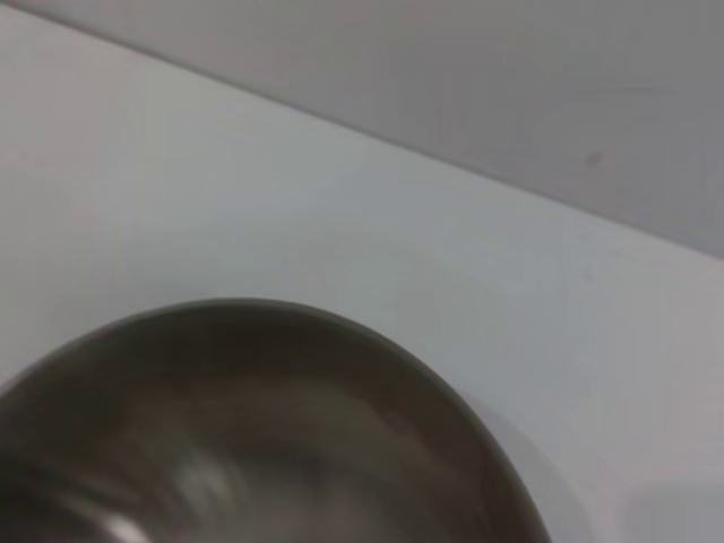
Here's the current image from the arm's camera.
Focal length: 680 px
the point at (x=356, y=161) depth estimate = 15.6 inches
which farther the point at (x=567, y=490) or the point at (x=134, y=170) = The point at (x=134, y=170)
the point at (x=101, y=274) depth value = 13.2 inches
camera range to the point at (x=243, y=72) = 16.4 inches
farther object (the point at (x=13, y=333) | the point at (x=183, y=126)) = The point at (x=183, y=126)
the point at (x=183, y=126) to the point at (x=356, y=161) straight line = 4.0 inches
